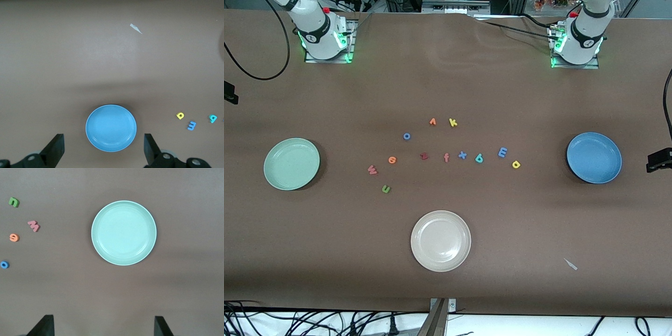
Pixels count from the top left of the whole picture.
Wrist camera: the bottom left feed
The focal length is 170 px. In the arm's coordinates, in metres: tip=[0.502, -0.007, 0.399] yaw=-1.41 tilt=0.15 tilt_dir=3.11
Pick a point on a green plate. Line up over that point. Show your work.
Green plate: at (124, 232)
Going straight down, the gripper lands at: (115, 244)
Error right in the image ≈ 0.028 m
Error up in the image ≈ 0.035 m
Image right, in the arm's axes = (cos(yaw), sin(yaw)) = (cos(-1.41), sin(-1.41)) = (0.160, -0.987)
Image up, in the arm's axes = (-sin(yaw), cos(yaw)) = (0.987, 0.160)
Move = error right × image right + error up × image up = 0.028 × (0.160, -0.987) + 0.035 × (0.987, 0.160) = (0.039, -0.022) m
Goal = tip + move = (0.502, -0.007) + (0.039, -0.022) = (0.541, -0.029) m
Length of the move = √(0.039² + (-0.022)²) = 0.045 m
Lined up to begin with (within 0.02 m)? 0.045 ≥ 0.02, so no
